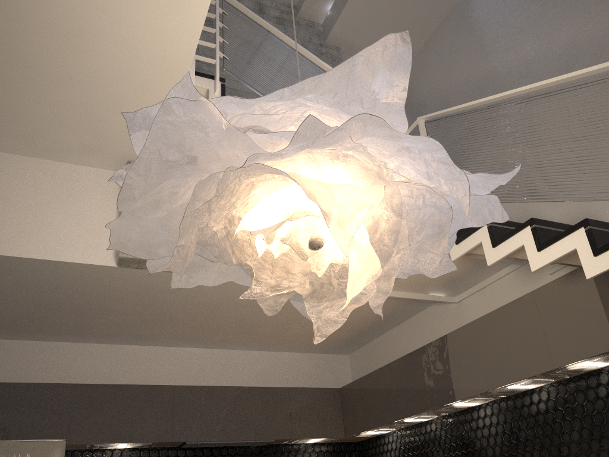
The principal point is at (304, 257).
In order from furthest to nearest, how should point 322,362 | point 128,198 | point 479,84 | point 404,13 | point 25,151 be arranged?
point 322,362 → point 404,13 → point 479,84 → point 25,151 → point 128,198

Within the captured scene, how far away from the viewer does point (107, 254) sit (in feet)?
12.5

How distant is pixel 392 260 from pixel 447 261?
16 centimetres

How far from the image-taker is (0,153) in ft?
12.5

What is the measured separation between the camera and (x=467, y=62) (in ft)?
16.3

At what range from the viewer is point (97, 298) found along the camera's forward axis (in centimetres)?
430

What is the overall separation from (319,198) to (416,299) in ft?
12.7

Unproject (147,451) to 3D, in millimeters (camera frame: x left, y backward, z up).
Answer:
(1516, -5074, -1873)

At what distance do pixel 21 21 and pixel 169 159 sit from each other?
2350 millimetres

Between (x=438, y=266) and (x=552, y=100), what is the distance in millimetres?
1748

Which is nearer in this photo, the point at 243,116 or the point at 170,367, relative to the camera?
the point at 243,116

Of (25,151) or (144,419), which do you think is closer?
(25,151)

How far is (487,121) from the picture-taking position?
3.22 meters

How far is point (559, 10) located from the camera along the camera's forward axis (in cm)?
402

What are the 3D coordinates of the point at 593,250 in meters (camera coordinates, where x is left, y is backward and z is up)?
(-1.38, -2.51, 0.03)

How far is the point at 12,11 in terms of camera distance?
9.23ft

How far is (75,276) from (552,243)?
10.5 ft

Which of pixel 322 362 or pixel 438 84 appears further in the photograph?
pixel 322 362

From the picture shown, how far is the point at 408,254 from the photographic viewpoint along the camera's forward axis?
5.33 ft

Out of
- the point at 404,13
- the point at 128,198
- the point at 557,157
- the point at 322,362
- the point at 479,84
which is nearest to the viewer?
the point at 128,198

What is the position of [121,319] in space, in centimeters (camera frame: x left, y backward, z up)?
(166, -478, -57)

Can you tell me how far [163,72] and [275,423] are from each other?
140 inches

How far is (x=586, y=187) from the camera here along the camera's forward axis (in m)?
2.53
